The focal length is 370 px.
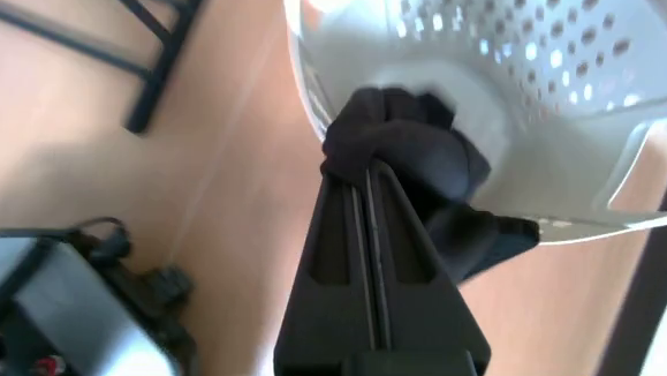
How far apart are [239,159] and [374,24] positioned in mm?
365

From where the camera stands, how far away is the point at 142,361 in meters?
0.48

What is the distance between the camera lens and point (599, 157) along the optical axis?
1.512ft

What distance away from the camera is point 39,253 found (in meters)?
0.50

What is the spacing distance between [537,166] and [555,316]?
30.4 centimetres

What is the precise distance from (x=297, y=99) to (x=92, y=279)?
46.8 cm

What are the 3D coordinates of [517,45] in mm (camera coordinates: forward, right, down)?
(585, 292, -226)

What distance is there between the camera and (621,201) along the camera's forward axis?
0.70 m

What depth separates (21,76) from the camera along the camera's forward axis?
0.79m

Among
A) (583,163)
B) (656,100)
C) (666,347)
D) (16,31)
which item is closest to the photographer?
(656,100)

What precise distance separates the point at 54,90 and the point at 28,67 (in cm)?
8.5

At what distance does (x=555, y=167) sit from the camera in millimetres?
537

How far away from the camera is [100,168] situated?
2.487 ft

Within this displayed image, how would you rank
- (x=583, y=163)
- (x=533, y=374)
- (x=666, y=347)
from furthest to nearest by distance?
(x=533, y=374)
(x=666, y=347)
(x=583, y=163)

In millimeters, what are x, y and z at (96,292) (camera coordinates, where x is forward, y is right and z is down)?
(493, -318, 140)

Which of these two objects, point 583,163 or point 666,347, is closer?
point 583,163

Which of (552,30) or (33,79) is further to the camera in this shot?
(33,79)

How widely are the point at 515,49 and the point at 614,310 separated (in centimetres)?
51.0

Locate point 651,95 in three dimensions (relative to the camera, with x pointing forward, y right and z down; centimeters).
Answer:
(41.4, 35.7, -10.4)

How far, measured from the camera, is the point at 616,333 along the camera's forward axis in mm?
666

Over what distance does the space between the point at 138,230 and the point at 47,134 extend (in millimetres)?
295

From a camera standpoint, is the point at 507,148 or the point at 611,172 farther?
the point at 507,148

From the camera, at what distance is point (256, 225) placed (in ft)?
2.39
